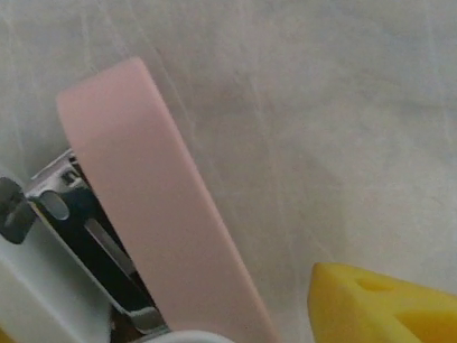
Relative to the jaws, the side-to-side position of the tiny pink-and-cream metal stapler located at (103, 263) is 1 centimetre left.
